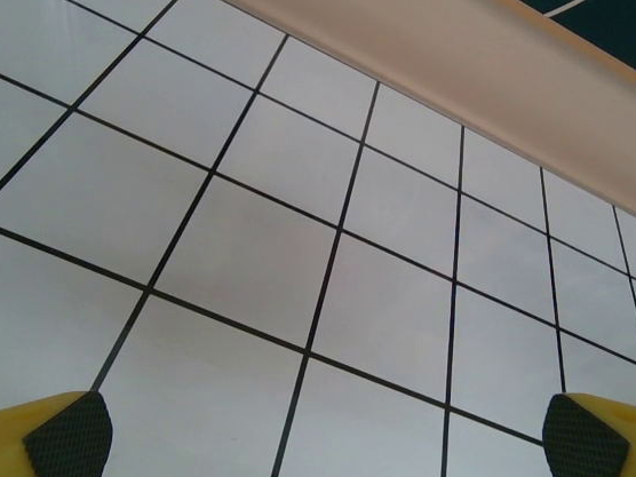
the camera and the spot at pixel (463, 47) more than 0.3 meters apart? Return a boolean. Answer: true
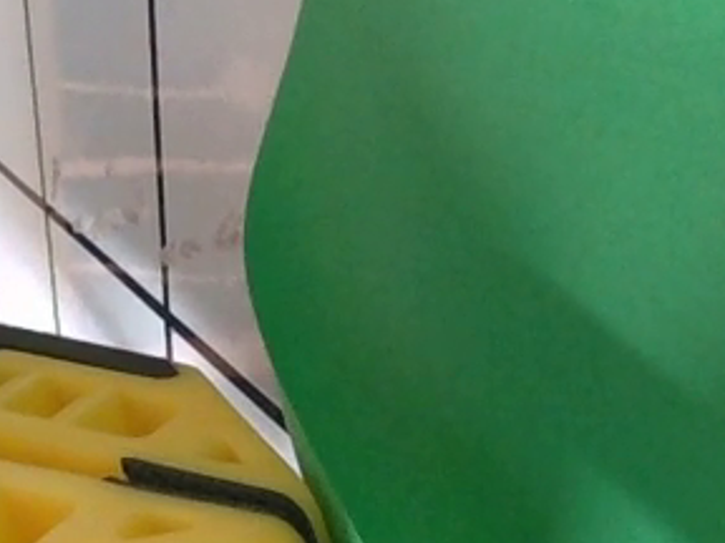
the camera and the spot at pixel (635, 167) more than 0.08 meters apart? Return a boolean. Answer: true
